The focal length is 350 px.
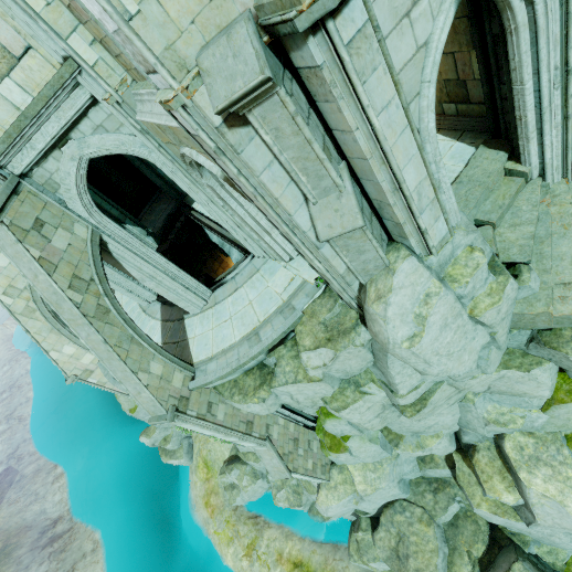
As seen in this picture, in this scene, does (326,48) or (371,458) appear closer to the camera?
(326,48)

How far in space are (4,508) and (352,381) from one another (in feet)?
149

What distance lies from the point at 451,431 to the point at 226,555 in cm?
1912

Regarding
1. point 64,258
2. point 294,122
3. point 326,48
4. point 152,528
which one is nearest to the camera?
point 326,48

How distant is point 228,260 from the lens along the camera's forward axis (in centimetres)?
2497

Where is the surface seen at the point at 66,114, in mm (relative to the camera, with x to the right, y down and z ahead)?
(-4880, -3795, 8105)

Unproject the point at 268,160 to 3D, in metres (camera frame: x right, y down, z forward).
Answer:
(-0.26, -1.92, 5.60)

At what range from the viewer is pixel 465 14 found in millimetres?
7965

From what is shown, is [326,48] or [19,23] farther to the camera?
[19,23]

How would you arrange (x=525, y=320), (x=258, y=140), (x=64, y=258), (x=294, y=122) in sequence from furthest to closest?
(x=64, y=258)
(x=525, y=320)
(x=258, y=140)
(x=294, y=122)

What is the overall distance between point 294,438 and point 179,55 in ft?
47.1

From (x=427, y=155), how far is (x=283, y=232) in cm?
283

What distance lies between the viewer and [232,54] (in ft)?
13.3

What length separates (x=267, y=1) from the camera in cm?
382

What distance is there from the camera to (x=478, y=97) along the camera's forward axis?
9377 millimetres

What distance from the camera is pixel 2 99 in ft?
25.3

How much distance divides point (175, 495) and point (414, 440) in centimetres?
2762

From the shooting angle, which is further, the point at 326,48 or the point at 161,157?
the point at 161,157

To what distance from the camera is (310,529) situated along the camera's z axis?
21.4 meters

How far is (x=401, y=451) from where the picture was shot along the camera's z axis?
13.0 meters

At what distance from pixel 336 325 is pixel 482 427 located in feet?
21.8

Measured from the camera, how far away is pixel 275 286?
36.8 feet

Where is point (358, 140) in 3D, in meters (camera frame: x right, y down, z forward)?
(0.98, -1.96, 4.92)
